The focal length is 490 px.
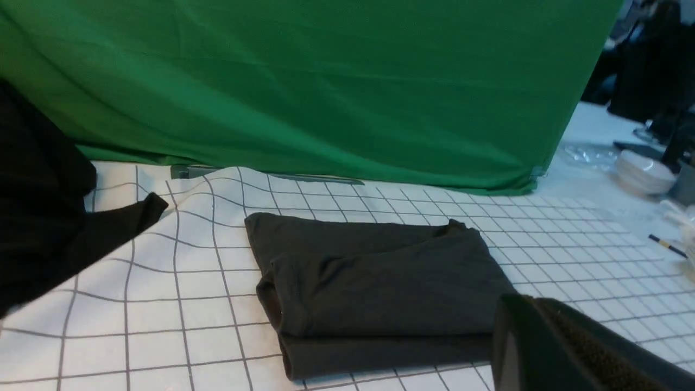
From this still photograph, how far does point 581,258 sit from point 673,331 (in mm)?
162

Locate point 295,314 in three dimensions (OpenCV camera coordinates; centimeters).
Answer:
(-4.9, 10.3, 44.8)

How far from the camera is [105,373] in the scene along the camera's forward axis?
38.7 centimetres

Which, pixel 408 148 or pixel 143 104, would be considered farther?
pixel 408 148

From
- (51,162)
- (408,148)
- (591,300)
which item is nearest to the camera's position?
(51,162)

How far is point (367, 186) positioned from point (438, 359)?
0.350 meters

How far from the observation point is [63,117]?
609 millimetres

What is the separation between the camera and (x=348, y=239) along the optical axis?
62.2cm

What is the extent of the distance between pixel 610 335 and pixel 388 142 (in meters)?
0.713

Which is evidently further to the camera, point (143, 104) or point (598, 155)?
point (598, 155)

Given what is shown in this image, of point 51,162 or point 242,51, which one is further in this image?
point 242,51

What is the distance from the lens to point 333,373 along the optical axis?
447mm

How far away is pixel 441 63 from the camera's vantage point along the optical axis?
758 mm

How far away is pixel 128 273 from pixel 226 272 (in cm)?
9.8

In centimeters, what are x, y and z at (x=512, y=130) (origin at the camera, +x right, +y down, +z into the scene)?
(29.2, -12.8, 88.2)

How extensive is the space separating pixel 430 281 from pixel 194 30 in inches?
16.40

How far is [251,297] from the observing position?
0.508 m

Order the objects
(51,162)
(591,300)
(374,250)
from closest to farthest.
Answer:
(51,162) < (374,250) < (591,300)

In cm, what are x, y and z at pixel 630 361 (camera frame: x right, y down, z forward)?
(5.0, 2.9, 8.8)

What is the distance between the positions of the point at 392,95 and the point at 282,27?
202mm

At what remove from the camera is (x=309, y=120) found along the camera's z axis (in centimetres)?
72.7

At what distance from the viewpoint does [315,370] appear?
437mm

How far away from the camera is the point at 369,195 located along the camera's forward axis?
2.531 ft
